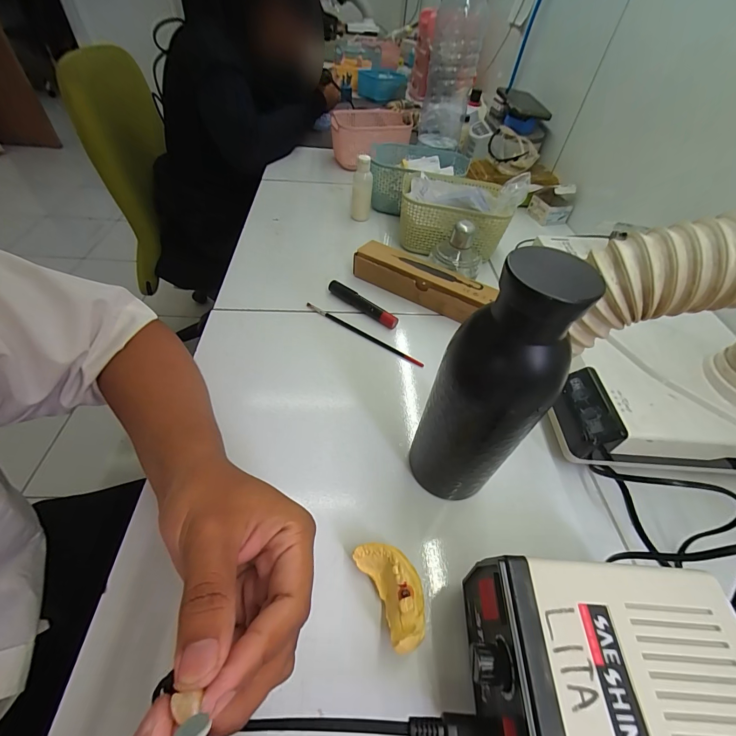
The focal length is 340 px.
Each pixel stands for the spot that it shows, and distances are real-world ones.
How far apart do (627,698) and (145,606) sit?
0.939ft

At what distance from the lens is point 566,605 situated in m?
0.180

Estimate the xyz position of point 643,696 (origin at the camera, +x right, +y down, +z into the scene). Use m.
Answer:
(0.128, 0.153, 0.159)

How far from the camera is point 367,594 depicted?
24.8 cm

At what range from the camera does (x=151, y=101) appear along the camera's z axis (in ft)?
2.923

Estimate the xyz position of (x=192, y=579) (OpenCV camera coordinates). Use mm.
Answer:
(-75, 90, 146)

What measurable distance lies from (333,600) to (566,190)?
689 millimetres

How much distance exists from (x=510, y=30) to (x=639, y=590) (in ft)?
3.536

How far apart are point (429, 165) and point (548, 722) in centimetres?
70.4

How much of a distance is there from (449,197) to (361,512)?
450mm

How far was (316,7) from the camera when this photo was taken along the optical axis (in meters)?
0.661

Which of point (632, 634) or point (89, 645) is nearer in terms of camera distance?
point (632, 634)

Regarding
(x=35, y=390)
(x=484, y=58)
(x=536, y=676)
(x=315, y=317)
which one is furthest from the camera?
(x=484, y=58)

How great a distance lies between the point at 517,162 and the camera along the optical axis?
0.601m

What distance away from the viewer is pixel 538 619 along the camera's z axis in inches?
6.90

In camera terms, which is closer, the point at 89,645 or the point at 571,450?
the point at 89,645

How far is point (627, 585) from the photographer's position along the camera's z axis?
18.7 centimetres

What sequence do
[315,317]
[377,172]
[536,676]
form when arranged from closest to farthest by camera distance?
[536,676], [315,317], [377,172]

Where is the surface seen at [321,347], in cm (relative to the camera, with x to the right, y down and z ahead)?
(-5.8, -2.5, 42.0)

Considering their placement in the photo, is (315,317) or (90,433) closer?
(315,317)

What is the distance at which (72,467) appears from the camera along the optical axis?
1.064 m

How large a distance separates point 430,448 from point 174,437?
180mm

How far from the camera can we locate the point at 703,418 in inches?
11.42
